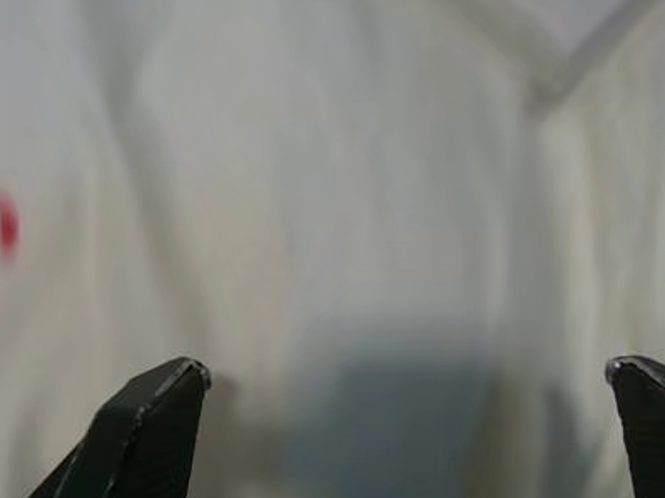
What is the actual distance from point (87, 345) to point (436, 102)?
0.315 ft

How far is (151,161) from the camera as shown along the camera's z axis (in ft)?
0.479

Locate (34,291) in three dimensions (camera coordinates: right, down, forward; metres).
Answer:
(-0.056, 0.008, 0.131)

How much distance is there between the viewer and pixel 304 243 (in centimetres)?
14.0

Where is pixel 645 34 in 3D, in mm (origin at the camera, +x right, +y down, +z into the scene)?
(91, -62, 200)

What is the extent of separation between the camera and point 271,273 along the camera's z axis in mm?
136

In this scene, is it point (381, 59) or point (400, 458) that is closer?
point (400, 458)

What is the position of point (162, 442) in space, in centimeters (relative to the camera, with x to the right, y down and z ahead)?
(-2.3, 2.6, 9.1)

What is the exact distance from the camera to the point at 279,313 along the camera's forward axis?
133 millimetres

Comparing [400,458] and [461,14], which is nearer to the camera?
[400,458]

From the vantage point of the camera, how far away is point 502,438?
14.0cm

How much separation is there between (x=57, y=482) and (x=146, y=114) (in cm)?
9.4

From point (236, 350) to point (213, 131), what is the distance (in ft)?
0.164

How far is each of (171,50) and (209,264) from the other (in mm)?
57

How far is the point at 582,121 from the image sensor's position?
180 mm

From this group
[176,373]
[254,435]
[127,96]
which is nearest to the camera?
[176,373]

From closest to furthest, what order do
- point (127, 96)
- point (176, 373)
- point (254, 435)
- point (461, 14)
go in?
point (176, 373), point (254, 435), point (127, 96), point (461, 14)

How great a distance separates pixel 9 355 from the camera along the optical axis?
126mm

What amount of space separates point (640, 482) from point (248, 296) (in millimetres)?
76

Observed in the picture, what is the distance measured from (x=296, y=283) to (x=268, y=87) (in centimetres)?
5.0

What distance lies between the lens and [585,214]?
16.2cm

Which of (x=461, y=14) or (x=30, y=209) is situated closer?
(x=30, y=209)

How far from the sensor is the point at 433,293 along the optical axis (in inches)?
5.44
